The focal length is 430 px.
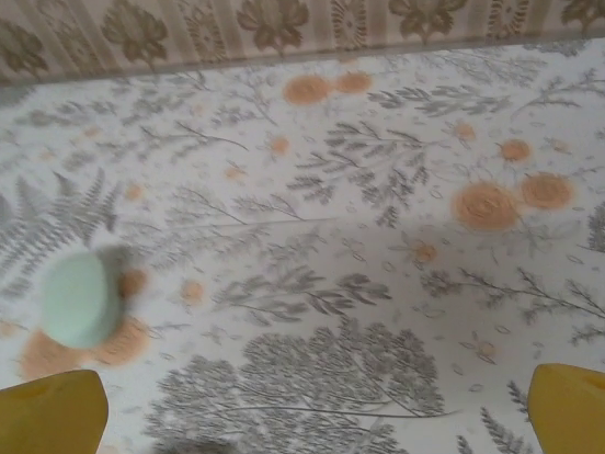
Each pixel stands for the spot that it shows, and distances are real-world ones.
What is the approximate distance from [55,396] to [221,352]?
0.172 m

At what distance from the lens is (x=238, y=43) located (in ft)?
1.403

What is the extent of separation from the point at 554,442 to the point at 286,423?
0.157 metres

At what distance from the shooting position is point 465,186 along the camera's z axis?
0.284 m

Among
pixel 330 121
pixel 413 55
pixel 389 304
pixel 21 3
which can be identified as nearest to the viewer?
pixel 389 304

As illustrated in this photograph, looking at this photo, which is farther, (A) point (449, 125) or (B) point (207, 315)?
(A) point (449, 125)

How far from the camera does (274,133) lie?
0.344 m

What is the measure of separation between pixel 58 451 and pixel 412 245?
22.0 cm

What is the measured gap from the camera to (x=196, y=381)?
0.784ft

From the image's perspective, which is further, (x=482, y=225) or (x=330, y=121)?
(x=330, y=121)

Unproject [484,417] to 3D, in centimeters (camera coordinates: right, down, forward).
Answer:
(8.9, 9.2, 20.5)

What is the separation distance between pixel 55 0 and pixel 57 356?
34.2 cm

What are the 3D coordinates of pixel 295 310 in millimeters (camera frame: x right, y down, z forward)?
(-4, 49, 253)

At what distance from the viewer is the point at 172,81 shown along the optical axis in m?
0.409

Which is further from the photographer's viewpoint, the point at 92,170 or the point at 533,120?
the point at 92,170

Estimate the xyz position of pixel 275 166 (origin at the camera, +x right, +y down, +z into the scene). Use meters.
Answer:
(-0.020, -0.046, 0.323)

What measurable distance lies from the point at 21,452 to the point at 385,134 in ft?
0.969

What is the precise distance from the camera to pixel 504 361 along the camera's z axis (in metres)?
0.218

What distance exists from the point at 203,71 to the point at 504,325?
0.339 m

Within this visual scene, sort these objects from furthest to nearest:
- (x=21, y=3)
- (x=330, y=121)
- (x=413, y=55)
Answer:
1. (x=21, y=3)
2. (x=413, y=55)
3. (x=330, y=121)

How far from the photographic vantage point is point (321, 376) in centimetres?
22.9

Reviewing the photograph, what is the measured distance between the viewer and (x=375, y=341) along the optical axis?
0.771 feet

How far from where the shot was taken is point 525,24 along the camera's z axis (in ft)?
1.259
